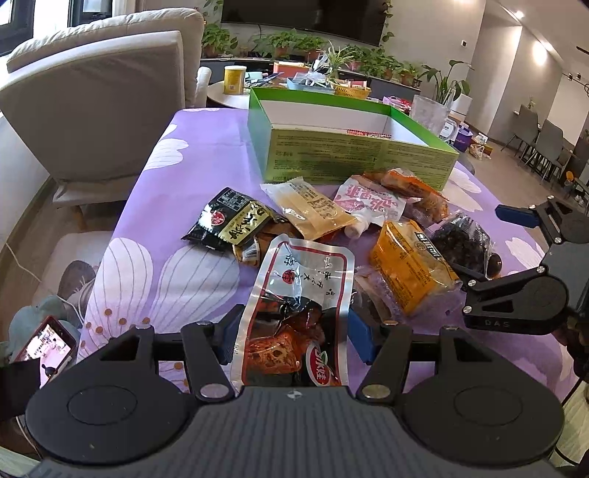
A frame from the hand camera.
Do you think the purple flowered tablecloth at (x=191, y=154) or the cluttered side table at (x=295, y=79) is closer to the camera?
The purple flowered tablecloth is closest.
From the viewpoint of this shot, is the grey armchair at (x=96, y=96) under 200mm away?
no
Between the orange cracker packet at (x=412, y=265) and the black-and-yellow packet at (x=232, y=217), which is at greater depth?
The black-and-yellow packet, by depth.
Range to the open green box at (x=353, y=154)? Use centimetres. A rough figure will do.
I'd estimate 30cm.
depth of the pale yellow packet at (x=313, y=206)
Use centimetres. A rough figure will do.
Maybe 25cm.
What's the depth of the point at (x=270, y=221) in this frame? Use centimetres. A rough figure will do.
I'd estimate 22cm.
